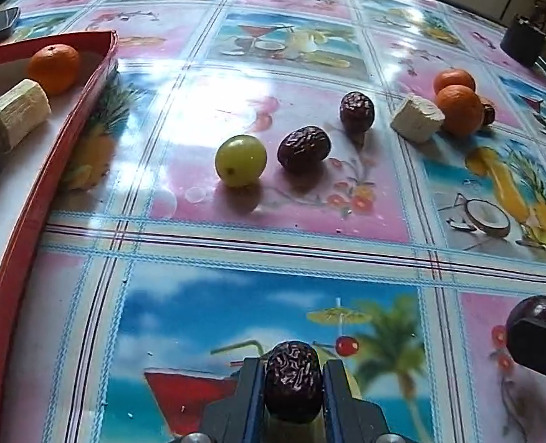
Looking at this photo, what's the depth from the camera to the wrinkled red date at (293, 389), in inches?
Approximately 4.1 in.
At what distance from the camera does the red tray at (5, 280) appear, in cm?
Approximately 11.0 cm.
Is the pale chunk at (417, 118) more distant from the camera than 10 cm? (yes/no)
Yes.
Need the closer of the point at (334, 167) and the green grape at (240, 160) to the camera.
The green grape at (240, 160).
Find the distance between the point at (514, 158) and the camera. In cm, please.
Approximately 24.8 cm.
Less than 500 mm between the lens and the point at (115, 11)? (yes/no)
Yes.
